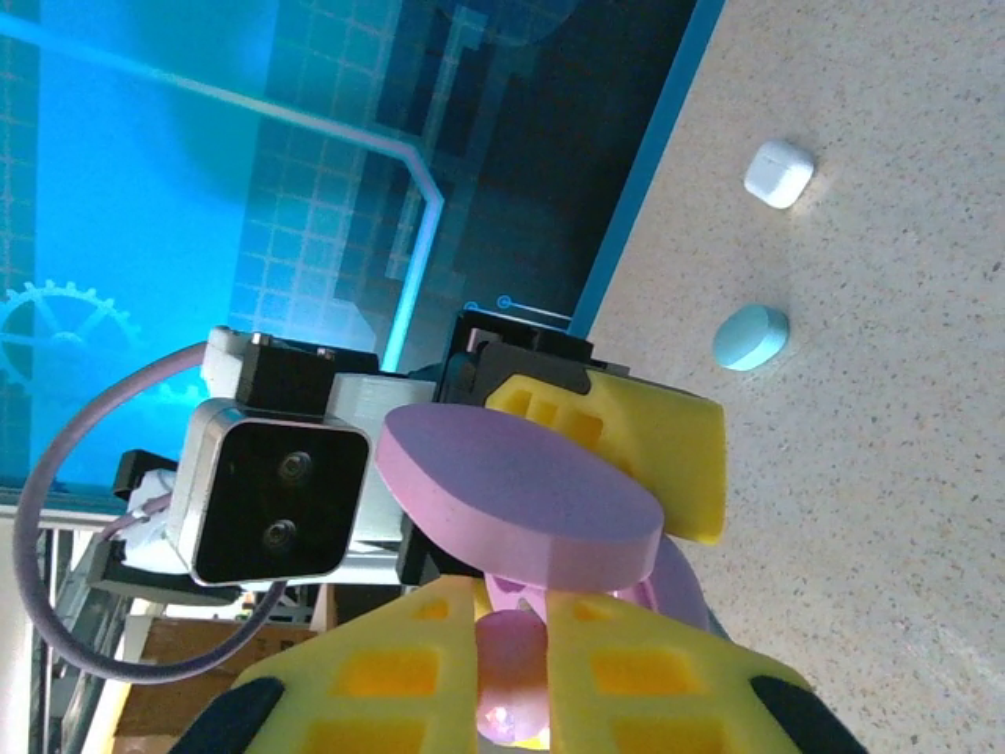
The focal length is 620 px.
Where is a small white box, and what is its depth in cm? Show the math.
Position in the image: (779, 172)
Edge pixels: (764, 200), (793, 147)
Apparent size = √((793 - 764)² + (200 - 147)²) = 60 px
True size ≈ 4.3 cm
Distance from the camera = focal length · true size / apparent size = 620 · 4.3 / 60 = 44.4 cm
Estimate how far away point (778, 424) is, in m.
0.45
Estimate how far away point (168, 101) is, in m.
0.60
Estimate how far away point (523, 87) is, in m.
0.67
